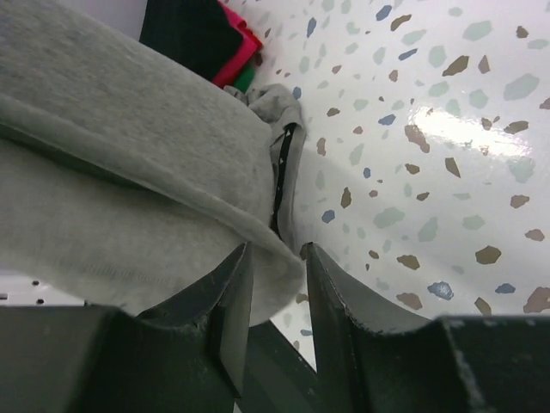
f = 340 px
how much further does the gripper need to advance to be level with the grey fabric at (271, 102)
Give it in mm. Format: JSON
Answer: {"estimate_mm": 248}
lateral delta fingertips to the grey fabric at (271, 102)
Give it in mm. Format: JSON Use signs: + is right.
Answer: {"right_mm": -10}
